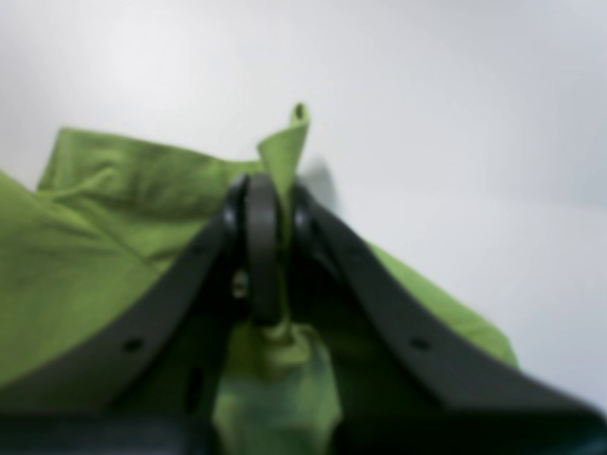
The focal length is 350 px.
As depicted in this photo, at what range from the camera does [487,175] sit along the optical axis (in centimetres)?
13.9

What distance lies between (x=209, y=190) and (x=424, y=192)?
3.18 inches

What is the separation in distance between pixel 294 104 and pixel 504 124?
82mm

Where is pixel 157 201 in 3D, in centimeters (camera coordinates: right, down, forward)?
(-5.3, -0.9, 12.1)

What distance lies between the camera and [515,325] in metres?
0.138

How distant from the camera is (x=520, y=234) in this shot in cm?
13.9

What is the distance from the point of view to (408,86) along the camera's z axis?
135 millimetres

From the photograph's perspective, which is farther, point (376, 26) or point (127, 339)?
point (376, 26)

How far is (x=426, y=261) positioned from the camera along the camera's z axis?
13.6 centimetres

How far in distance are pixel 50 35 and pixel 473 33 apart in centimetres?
15.9

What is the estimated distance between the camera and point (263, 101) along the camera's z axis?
12.9 cm

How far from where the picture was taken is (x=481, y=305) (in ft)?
0.450

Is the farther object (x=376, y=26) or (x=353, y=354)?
(x=376, y=26)

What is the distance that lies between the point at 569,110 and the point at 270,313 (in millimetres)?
140

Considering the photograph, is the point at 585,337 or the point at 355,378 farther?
the point at 585,337

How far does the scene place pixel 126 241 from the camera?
12.2 centimetres

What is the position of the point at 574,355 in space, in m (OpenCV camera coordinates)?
(0.105, 0.050, 0.141)

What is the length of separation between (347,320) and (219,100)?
0.094m

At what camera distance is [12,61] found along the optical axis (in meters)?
0.118

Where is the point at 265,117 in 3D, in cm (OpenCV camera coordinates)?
(-1.5, -4.1, 12.9)
